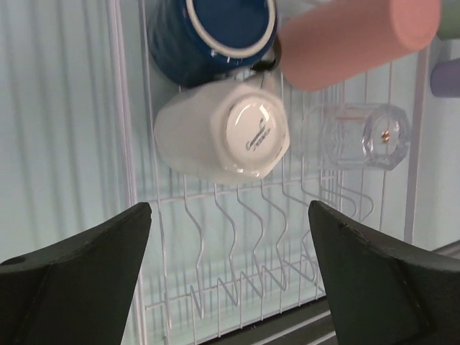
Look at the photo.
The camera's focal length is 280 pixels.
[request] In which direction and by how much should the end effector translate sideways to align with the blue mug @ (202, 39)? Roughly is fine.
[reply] left by 2 cm
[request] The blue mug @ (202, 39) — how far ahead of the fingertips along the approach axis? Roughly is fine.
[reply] 11 cm
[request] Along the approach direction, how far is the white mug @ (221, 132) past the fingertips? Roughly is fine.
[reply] 5 cm
